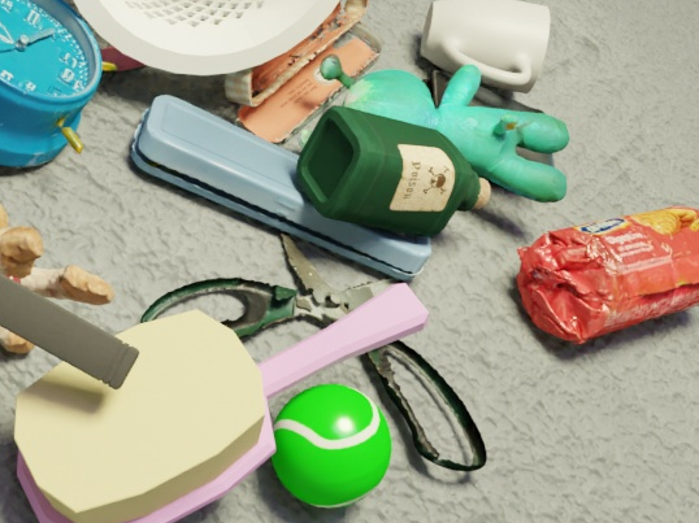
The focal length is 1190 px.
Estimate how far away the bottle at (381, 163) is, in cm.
77.2
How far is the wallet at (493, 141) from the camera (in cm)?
91.8
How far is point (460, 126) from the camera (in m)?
0.802
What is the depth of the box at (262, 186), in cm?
78.4
